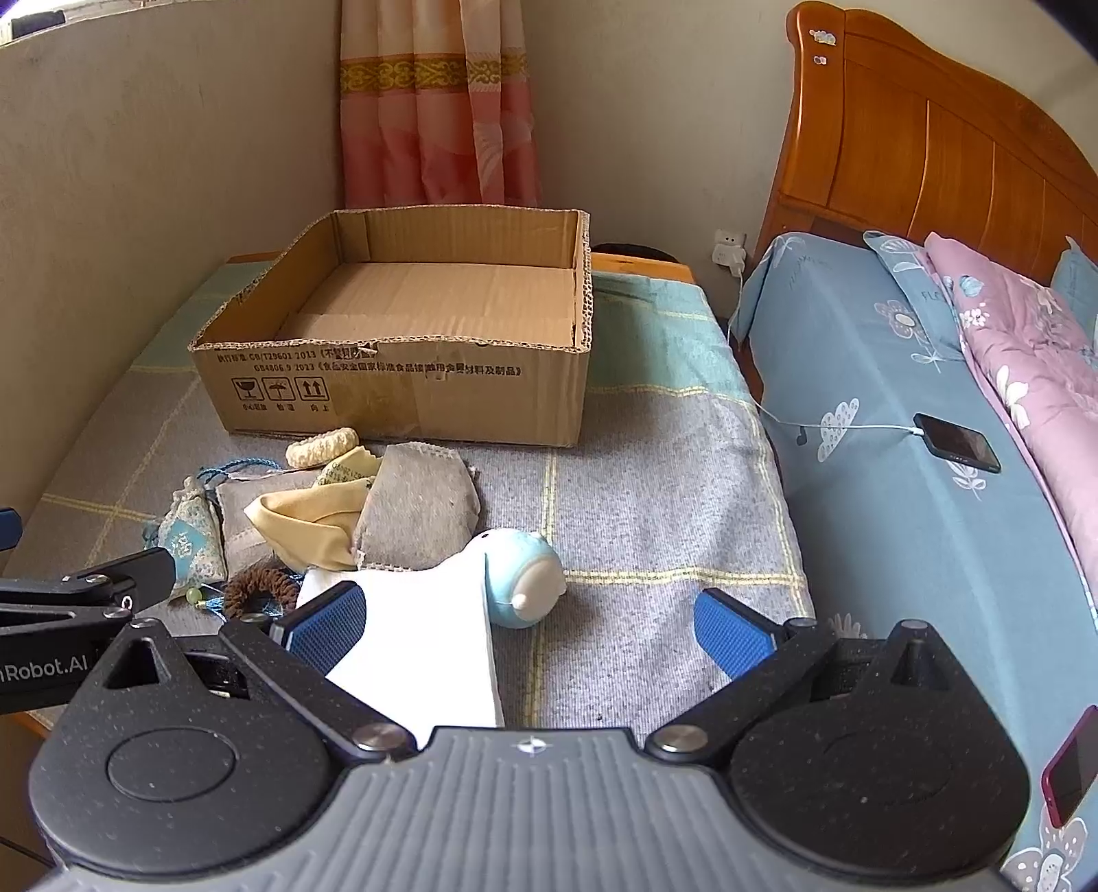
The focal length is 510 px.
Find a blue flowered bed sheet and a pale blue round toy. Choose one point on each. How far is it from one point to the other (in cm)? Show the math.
Blue flowered bed sheet: at (901, 531), depth ~ 52.5 cm
Pale blue round toy: at (523, 574), depth ~ 21.9 cm
Difference in the image plane ~ 47.3 cm
Depth difference = 52.5 - 21.9 = 30.6 cm
Straight-line distance = sqrt(difference in the image plane**2 + depth difference**2) = sqrt(47.3**2 + 30.6**2) = 56.3 cm
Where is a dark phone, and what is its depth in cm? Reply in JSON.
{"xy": [959, 444], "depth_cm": 51.9}
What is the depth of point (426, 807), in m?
0.04
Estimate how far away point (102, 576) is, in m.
0.11
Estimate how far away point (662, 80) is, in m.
0.92
